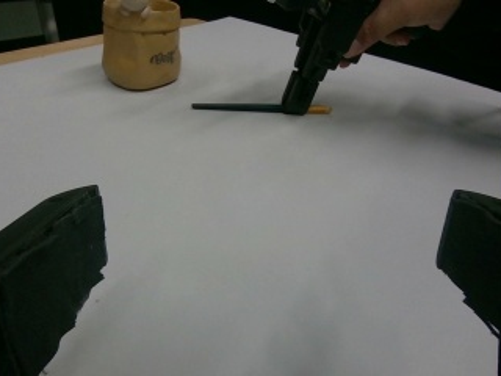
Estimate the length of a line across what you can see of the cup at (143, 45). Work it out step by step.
True size ≈ 7.7 cm
Endpoints: (104, 45), (179, 45)
Size in pixels = 179 − 104 = 75 px
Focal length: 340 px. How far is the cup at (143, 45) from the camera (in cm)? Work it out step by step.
Depth = focal length × true size / size in pixels = 340 × 7.7 / 75 = 34.9 cm
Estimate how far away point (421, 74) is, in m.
0.531
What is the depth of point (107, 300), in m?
0.171
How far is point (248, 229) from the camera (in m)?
0.222
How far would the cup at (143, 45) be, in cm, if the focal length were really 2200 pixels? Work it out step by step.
Depth = focal length × true size / size in pixels = 2200 × 7.7 / 75 = 225.9 cm
